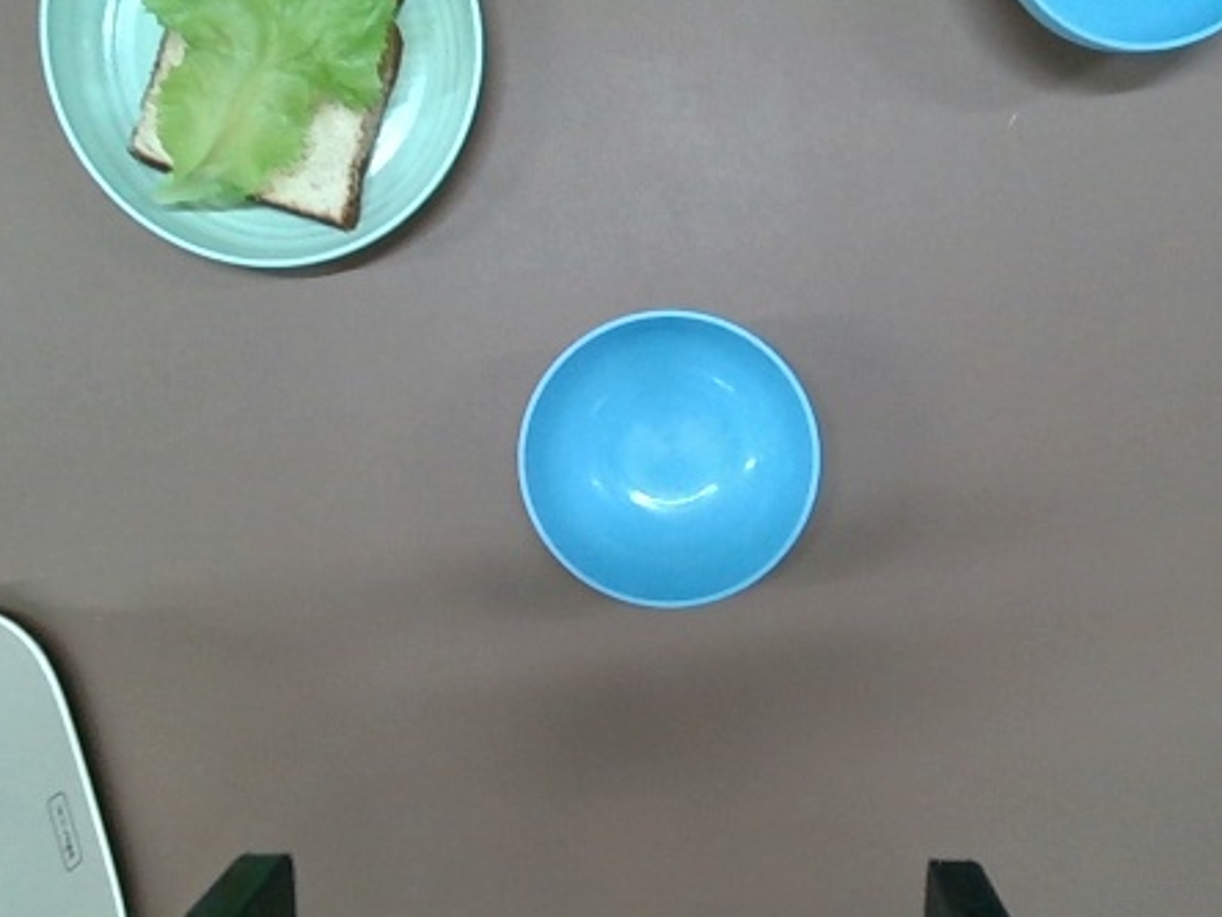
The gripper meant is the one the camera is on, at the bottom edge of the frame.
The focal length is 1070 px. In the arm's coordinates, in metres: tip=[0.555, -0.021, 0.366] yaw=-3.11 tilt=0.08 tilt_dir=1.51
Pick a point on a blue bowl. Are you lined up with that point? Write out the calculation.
Blue bowl: pixel (670, 441)
Spot straight below the gripper: (666, 485)
Offset right in the image ~ 0.003 m
Offset up in the image ~ 0.021 m
Image right, in the arm's axes = (cos(yaw), sin(yaw)) = (cos(-3.11), sin(-3.11)) = (-1.000, -0.032)
Image up, in the arm's axes = (-sin(yaw), cos(yaw)) = (0.032, -1.000)
Move = offset right * image right + offset up * image up = 0.003 * (-1.000, -0.032) + 0.021 * (0.032, -1.000) = (-0.002, -0.021) m
Target = tip + move = (0.555, -0.021) + (-0.002, -0.021) = (0.553, -0.042) m
Length of the move = sqrt((-0.002)**2 + (-0.021)**2) = 0.021 m
Lined up (within 0.02 m)? 0.021 >= 0.02, so no
